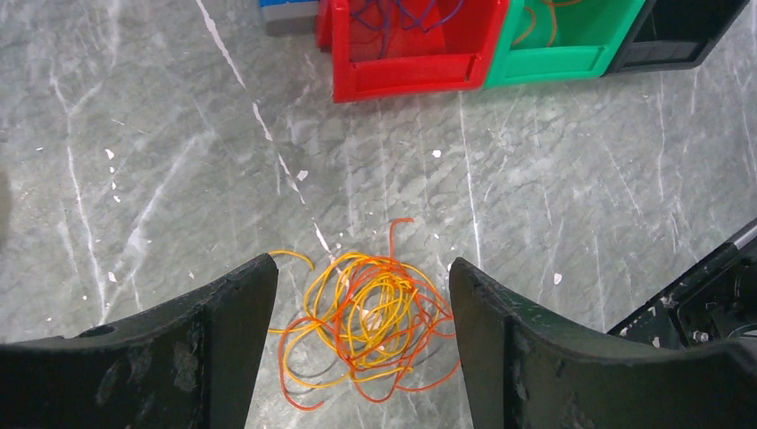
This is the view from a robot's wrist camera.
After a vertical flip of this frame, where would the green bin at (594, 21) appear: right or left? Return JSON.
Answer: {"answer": "right"}
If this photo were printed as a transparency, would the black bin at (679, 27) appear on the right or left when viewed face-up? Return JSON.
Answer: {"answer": "right"}
